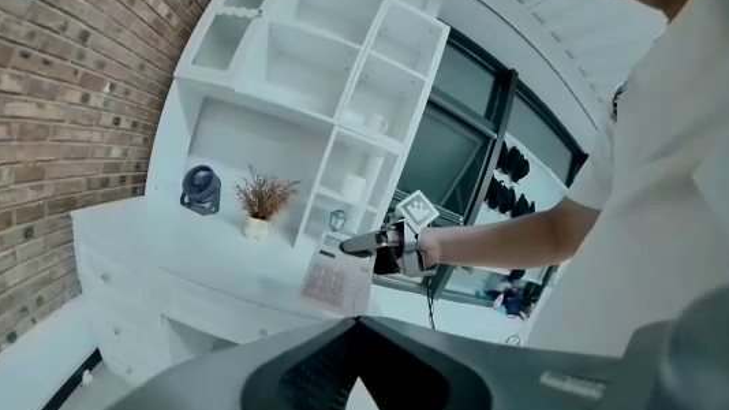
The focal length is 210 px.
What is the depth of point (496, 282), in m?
1.99
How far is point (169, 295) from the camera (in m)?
0.42
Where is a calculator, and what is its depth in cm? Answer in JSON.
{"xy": [336, 280], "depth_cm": 36.0}
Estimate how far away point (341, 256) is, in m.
0.39
